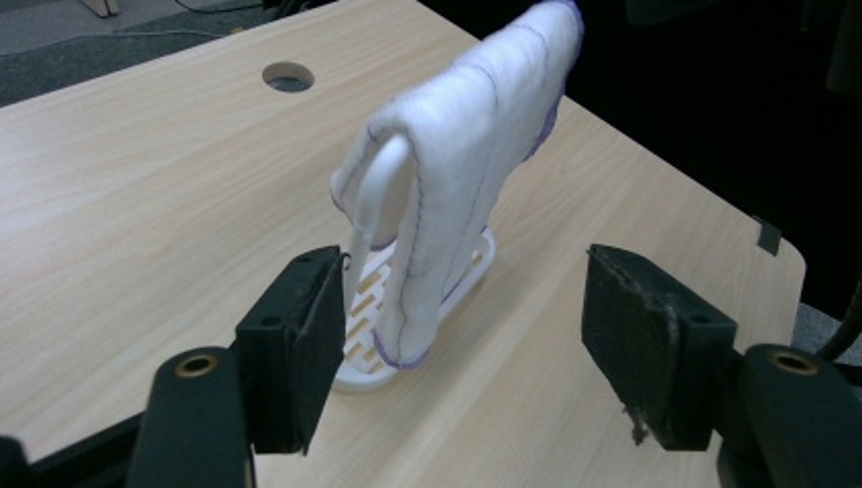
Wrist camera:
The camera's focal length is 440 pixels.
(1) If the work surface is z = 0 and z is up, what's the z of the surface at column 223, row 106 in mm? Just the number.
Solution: 0
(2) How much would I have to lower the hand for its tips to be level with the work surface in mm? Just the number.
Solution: 188
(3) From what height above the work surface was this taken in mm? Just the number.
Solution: 278
